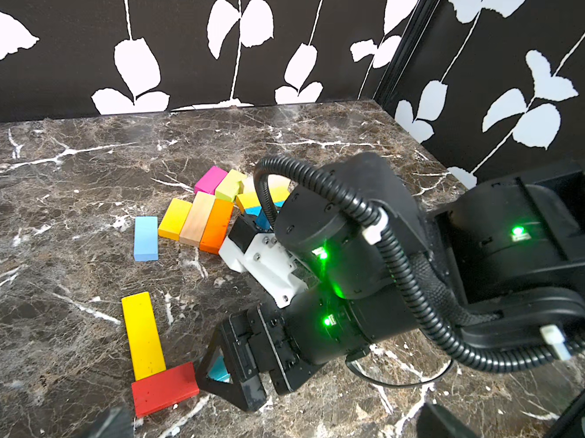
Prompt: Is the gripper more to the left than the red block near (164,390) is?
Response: No.

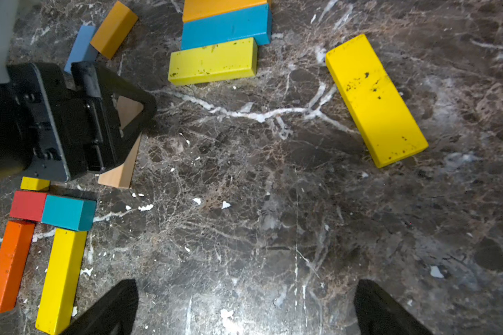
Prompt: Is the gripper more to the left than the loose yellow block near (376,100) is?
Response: Yes.

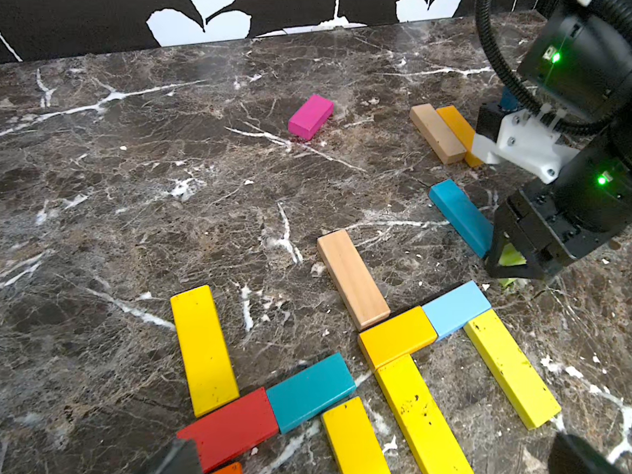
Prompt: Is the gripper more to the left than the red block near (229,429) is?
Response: No.

